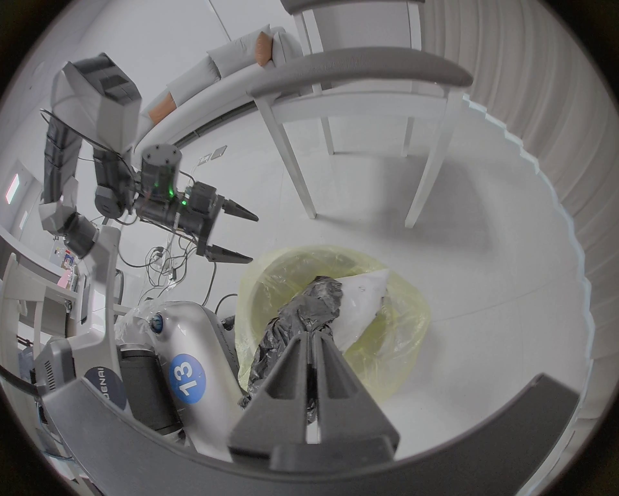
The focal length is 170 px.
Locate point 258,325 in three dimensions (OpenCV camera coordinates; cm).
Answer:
(-8.3, 12.6, 25.5)

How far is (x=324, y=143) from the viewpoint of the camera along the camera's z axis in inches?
30.78

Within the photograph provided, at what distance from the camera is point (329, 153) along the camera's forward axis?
28.52 inches

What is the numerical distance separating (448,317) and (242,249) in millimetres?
725

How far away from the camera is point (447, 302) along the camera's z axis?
1.208 feet

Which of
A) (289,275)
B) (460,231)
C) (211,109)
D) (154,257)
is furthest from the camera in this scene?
(211,109)

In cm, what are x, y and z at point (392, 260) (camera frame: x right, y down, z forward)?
(24.7, 3.4, 46.4)

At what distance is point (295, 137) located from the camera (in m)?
0.879

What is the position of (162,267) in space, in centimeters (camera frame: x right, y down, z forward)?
(-77.9, 10.1, 71.2)

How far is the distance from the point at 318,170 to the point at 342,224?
12.06 inches

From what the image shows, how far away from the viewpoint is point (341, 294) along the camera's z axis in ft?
0.494

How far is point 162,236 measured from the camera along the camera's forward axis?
33.99 inches

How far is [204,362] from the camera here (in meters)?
0.242

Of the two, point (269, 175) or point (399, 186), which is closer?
point (399, 186)

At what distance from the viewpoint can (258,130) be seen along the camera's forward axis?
107.5 cm

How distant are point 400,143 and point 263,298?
0.869 m

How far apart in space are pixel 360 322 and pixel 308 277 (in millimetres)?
169

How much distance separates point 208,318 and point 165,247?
799 mm

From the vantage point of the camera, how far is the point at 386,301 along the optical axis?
0.705ft

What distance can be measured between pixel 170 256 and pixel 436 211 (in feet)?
4.050

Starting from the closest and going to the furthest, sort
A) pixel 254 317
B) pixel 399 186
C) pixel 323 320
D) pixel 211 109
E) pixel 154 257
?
1. pixel 323 320
2. pixel 254 317
3. pixel 399 186
4. pixel 154 257
5. pixel 211 109

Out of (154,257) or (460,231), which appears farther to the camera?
(154,257)

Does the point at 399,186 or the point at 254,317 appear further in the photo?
the point at 399,186
